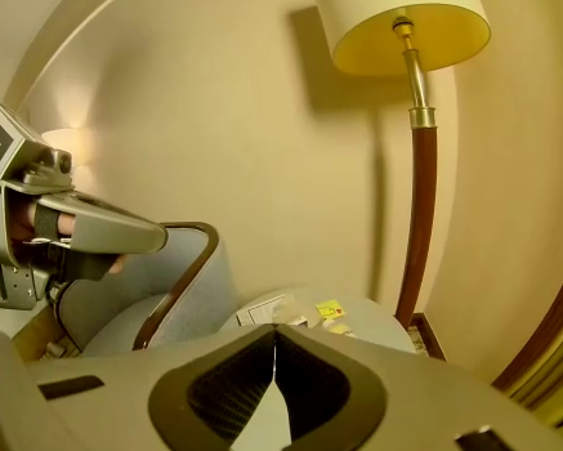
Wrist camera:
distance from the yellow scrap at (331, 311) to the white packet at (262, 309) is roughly 19.7 centimeters
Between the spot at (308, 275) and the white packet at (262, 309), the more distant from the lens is the spot at (308, 275).
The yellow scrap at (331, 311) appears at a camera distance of 51.8 centimeters.
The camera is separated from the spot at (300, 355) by 8.3 centimeters.
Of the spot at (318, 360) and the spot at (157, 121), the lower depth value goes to the spot at (318, 360).
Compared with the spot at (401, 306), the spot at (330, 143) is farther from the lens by 10.8 centimeters.
